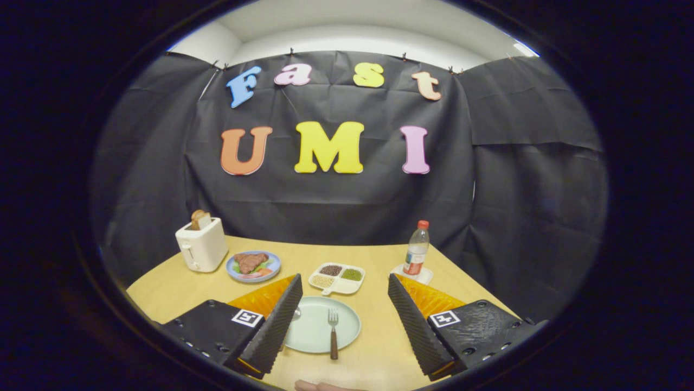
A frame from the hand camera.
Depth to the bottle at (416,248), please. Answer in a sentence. Judging by eye, the bottle at (416,248) is 0.468 m from the camera.
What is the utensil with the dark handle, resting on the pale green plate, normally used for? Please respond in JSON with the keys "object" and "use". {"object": "fork", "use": "picking up and eating food"}
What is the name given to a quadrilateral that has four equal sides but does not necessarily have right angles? Such a quadrilateral is called a rhombus.
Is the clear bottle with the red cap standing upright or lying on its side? The bottle is standing upright.
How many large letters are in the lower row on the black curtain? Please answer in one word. Three
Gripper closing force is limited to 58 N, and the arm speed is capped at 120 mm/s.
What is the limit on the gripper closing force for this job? 58 N
